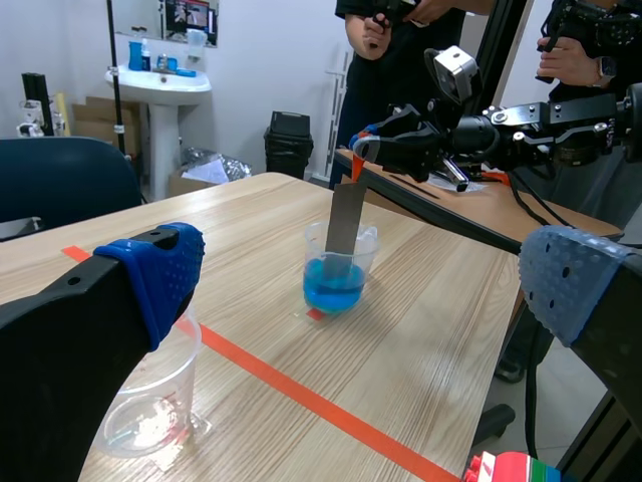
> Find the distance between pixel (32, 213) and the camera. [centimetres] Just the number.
68.5
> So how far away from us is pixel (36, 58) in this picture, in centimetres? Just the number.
221.4
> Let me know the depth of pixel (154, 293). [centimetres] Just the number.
9.3
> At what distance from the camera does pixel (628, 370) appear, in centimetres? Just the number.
7.9
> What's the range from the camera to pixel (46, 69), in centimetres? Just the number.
226.2
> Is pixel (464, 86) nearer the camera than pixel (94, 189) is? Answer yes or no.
Yes
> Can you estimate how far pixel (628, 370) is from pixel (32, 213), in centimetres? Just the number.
83.9
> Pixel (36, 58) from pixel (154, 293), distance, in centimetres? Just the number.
286.6
